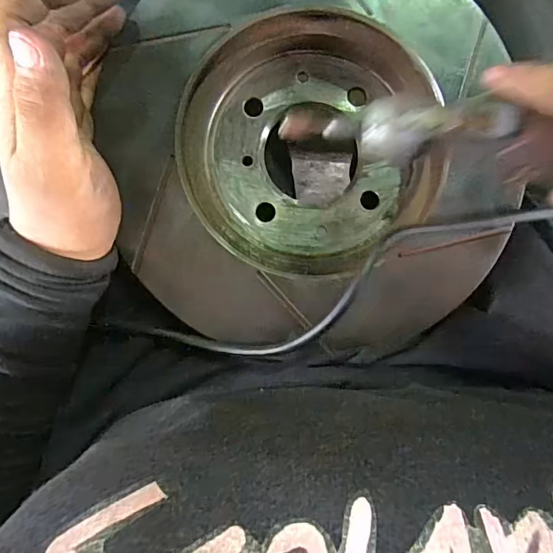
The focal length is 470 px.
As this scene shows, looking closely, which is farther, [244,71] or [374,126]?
[244,71]

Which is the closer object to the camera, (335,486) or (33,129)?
(335,486)

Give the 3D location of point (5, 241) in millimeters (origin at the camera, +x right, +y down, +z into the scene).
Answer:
(-124, -17, 226)

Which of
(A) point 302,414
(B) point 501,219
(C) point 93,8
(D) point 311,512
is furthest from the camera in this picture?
(B) point 501,219

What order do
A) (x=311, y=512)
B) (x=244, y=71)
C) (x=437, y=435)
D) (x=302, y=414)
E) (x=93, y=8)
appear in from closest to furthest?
(x=311, y=512) < (x=437, y=435) < (x=302, y=414) < (x=93, y=8) < (x=244, y=71)

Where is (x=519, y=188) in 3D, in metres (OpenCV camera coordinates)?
(0.146, -0.053, 0.267)

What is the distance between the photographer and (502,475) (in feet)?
0.474

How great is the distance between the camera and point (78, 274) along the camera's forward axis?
23.5cm

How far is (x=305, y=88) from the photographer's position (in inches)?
11.89

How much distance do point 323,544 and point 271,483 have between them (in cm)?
2.2

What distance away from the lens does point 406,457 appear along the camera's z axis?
6.08 inches

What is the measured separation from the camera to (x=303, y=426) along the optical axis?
7.13 inches

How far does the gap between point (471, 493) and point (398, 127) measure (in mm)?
142

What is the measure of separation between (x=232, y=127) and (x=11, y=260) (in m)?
0.152

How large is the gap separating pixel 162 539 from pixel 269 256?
0.584 ft

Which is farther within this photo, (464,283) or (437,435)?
(464,283)

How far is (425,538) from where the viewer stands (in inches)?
5.28

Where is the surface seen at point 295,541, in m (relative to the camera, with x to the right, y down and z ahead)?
(0.006, 0.074, 0.138)

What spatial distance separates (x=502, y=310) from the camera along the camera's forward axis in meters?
0.280

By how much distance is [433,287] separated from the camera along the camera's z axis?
27.5 cm

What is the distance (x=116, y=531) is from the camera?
5.52 inches

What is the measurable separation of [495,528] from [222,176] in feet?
0.794

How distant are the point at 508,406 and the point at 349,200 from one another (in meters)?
0.165
